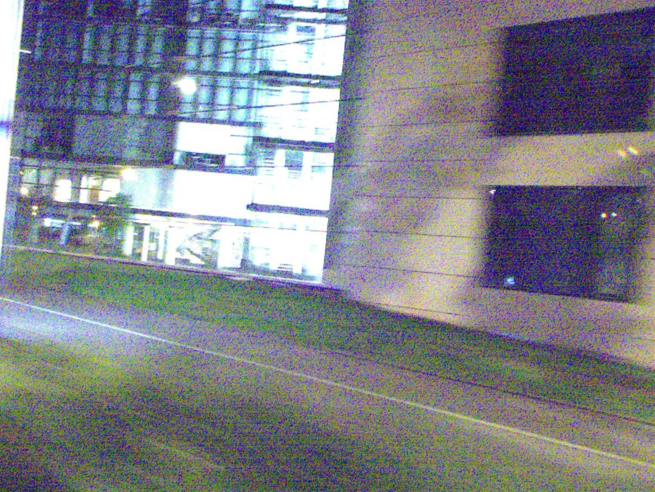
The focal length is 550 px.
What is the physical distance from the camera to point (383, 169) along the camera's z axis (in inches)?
547

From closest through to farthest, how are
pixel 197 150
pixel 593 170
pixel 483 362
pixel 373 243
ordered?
pixel 483 362
pixel 593 170
pixel 373 243
pixel 197 150

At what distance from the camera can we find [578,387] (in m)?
7.22

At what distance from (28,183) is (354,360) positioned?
42662 millimetres

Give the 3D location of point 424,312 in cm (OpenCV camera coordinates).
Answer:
(229, 153, 1310)

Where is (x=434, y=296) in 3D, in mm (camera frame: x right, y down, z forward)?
(2496, 1139, 13028)

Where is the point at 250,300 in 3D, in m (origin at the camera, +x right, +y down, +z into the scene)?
(-1.53, 1.03, 10.66)

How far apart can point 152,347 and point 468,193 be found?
8278 millimetres

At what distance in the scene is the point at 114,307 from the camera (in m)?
10.5

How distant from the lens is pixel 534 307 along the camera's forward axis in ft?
39.2

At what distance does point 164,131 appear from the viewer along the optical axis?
4098 cm

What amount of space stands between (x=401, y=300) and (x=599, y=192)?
4784 millimetres

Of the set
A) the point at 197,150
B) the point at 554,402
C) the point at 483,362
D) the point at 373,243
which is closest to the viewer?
the point at 554,402

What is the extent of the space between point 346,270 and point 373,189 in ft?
7.53

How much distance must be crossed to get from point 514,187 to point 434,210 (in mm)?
1847

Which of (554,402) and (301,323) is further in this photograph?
(301,323)

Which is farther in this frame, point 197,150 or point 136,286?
point 197,150

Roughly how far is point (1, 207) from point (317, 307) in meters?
6.18

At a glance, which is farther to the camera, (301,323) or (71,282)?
(71,282)

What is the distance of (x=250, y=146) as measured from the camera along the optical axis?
29040mm

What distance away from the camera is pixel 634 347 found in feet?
36.1

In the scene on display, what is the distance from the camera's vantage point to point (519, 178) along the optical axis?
12.3m

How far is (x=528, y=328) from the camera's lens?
39.3ft
